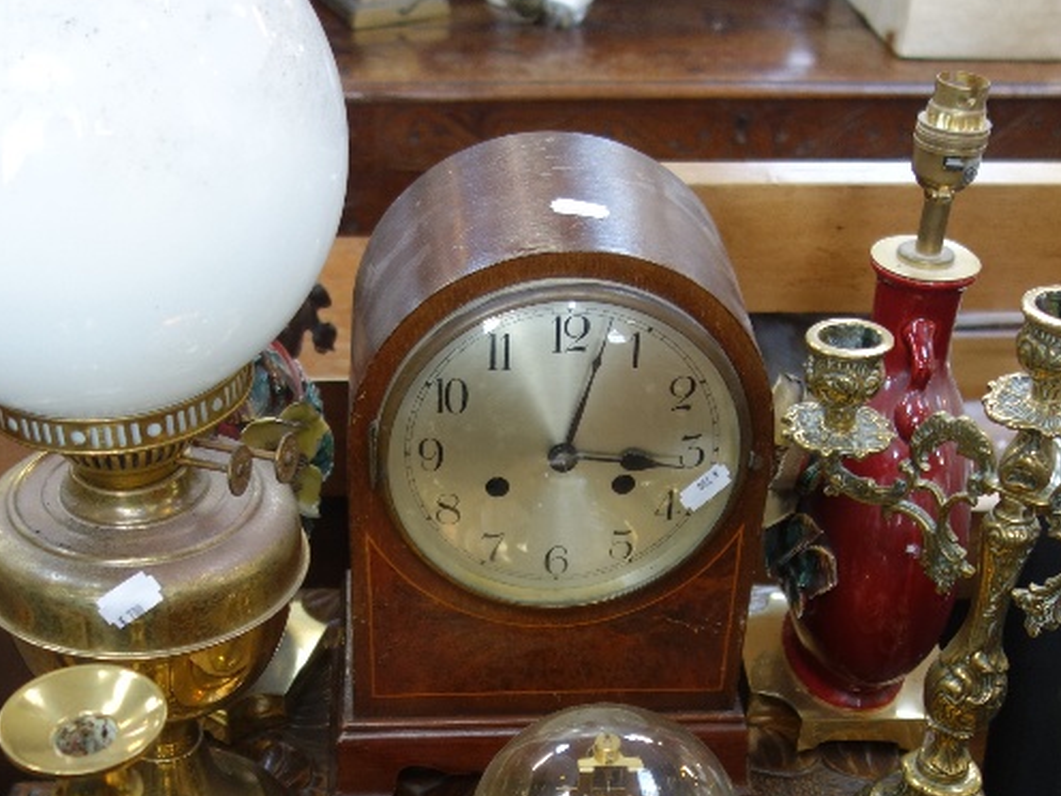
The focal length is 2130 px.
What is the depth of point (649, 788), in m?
0.904
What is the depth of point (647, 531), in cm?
97.6
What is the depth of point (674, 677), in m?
1.035
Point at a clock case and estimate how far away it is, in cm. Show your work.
Location: (475, 640)
Edges: (475, 769), (565, 133)
Size in the image = sqrt((565 - 475)^2 + (769 - 133)^2) = 642 px
Real size: about 29.7 cm
Depth = focal length * real size / size in the image = 2130 * 29.7 / 642 = 98.5 cm
